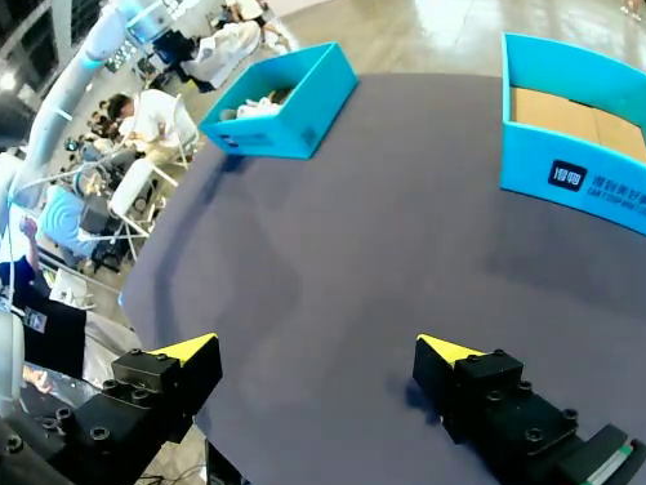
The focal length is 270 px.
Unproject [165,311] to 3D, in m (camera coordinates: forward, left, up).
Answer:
(0.629, 0.425, -0.188)

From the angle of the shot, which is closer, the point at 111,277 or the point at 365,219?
the point at 365,219

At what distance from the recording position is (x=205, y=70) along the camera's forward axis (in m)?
0.561

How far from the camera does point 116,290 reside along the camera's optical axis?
8.745 ft

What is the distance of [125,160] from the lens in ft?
8.705

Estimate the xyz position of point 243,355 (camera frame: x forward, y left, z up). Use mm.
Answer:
(461, 149, -211)

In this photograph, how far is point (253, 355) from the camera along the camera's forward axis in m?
0.451

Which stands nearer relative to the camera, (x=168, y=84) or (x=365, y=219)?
(x=365, y=219)

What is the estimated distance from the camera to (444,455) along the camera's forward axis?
249mm

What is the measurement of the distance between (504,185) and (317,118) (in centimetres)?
42.6

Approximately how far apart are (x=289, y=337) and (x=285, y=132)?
403 mm

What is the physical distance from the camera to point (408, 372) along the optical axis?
0.328m

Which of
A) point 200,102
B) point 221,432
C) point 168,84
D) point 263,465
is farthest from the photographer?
point 168,84

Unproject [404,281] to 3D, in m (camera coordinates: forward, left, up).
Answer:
(0.388, -0.121, -0.058)

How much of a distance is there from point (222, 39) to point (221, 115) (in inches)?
9.14

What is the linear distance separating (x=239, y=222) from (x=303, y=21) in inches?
194.05

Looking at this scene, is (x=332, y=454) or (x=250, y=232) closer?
(x=332, y=454)

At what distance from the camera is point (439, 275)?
0.367 meters

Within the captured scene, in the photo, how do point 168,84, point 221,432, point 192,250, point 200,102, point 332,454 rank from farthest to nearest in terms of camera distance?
point 168,84, point 200,102, point 192,250, point 221,432, point 332,454

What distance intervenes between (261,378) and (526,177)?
0.540m

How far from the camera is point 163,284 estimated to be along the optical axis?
0.687 metres

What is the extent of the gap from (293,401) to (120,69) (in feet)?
25.474

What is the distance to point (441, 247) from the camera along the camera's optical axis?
0.382 metres
